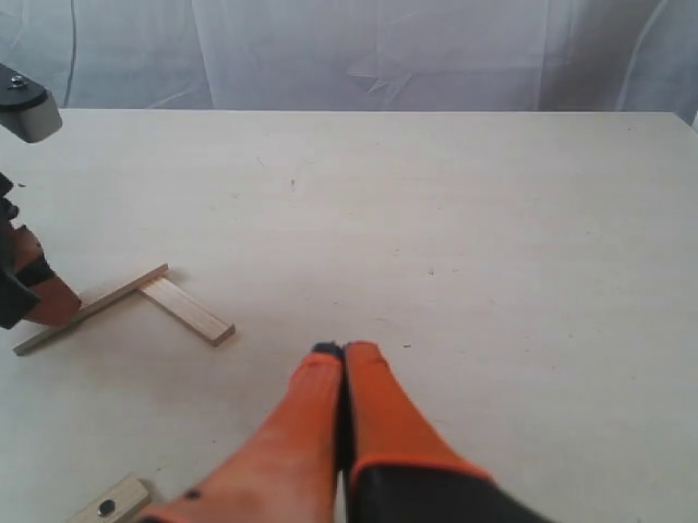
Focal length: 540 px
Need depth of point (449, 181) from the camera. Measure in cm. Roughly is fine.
53 cm
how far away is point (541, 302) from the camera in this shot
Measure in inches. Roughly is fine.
15 in
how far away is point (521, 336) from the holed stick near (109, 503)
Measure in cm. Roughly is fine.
26 cm
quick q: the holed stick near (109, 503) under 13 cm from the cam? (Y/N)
N
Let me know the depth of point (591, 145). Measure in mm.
595 mm
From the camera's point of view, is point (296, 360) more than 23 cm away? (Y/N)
Y
